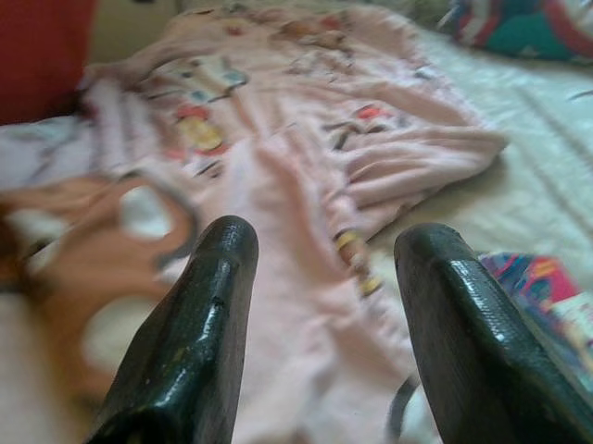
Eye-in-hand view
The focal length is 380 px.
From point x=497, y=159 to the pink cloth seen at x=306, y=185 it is 38.8 centimeters.
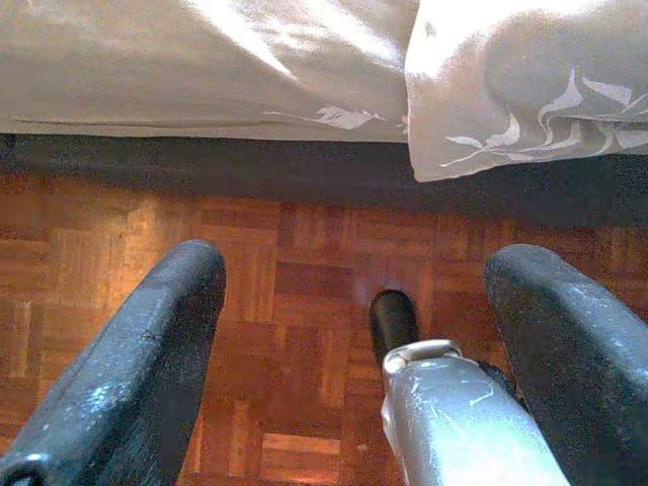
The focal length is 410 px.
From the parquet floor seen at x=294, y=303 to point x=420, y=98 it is 49.7 centimeters.
